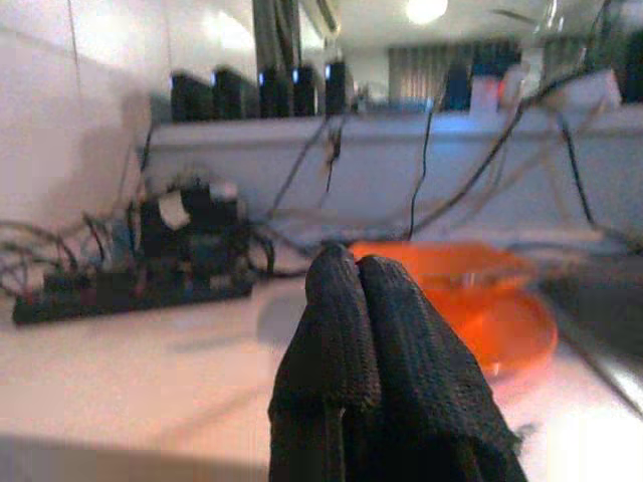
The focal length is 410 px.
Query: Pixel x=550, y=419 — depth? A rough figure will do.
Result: about 26 centimeters
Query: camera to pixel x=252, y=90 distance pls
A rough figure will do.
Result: about 82 centimeters
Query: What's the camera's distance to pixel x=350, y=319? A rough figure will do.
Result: about 7 centimeters
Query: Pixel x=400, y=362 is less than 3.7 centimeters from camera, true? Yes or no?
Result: no
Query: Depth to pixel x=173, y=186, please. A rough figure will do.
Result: about 70 centimeters
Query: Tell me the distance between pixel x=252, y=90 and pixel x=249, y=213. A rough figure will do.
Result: about 26 centimeters
